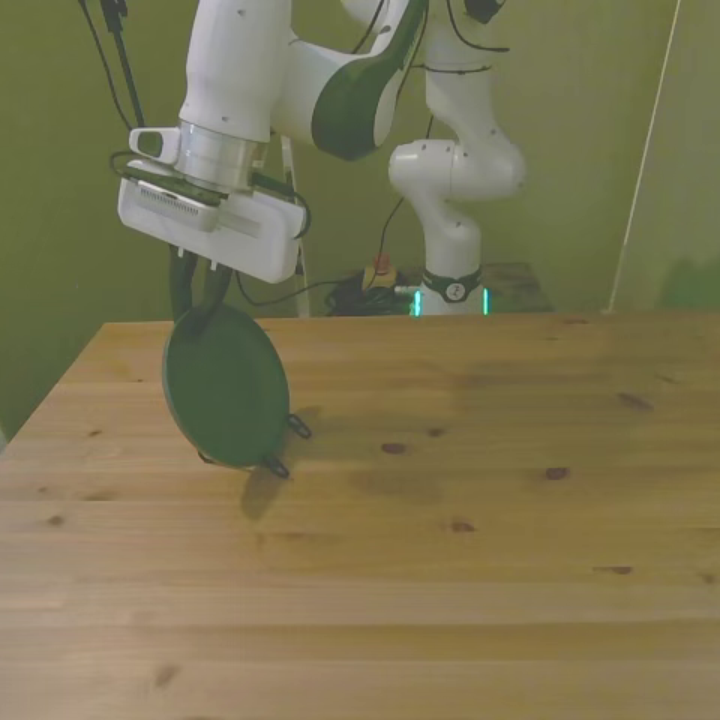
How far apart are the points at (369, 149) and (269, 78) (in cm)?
12.2
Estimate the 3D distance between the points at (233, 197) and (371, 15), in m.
0.309
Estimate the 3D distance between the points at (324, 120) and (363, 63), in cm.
6.4
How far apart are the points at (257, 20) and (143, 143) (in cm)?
16.1
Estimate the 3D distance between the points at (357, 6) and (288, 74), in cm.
20.3
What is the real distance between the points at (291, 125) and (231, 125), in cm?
8.6
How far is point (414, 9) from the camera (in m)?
0.624
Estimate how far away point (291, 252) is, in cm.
57.8
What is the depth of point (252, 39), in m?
0.498
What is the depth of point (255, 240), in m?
0.570
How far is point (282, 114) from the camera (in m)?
0.588
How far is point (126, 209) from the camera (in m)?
0.607
